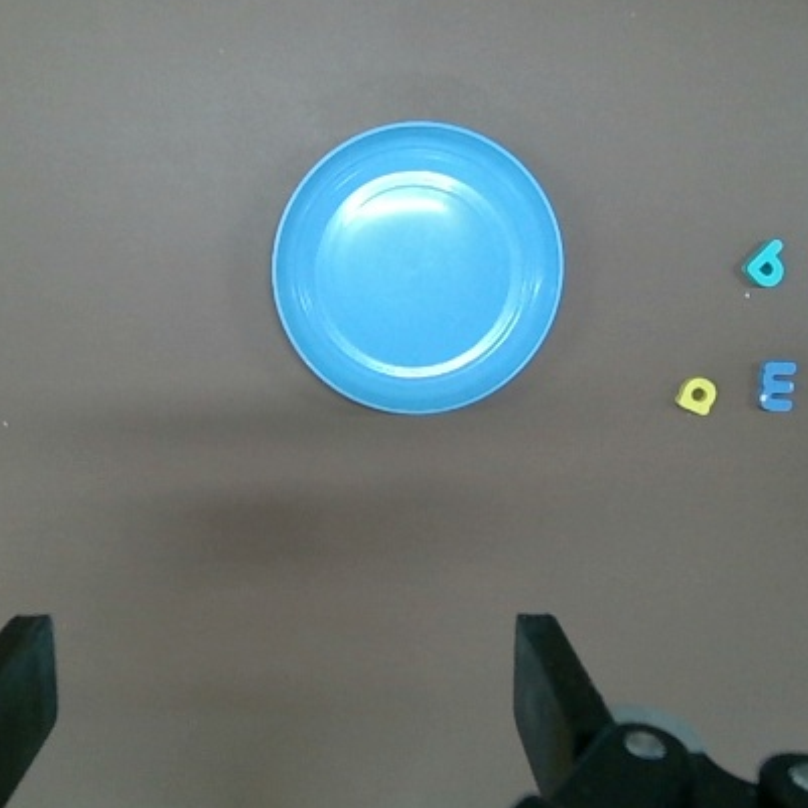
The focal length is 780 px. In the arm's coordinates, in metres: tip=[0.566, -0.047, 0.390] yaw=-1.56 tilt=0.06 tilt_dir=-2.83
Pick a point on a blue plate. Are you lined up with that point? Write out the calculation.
Blue plate: pixel (418, 256)
Spot straight below the gripper: (312, 348)
Error right in the image ≈ 0.075 m
Error up in the image ≈ 0.061 m
Image right, in the arm's axes = (cos(yaw), sin(yaw)) = (cos(-1.56), sin(-1.56)) = (0.011, -1.000)
Image up, in the arm's axes = (-sin(yaw), cos(yaw)) = (1.000, 0.011)
Move = error right × image right + error up × image up = 0.075 × (0.011, -1.000) + 0.061 × (1.000, 0.011) = (0.062, -0.074) m
Goal = tip + move = (0.566, -0.047) + (0.062, -0.074) = (0.628, -0.121) m
Length of the move = √(0.062² + (-0.074)²) = 0.097 m
Lined up (within 0.02 m)? 0.097 ≥ 0.02, so no
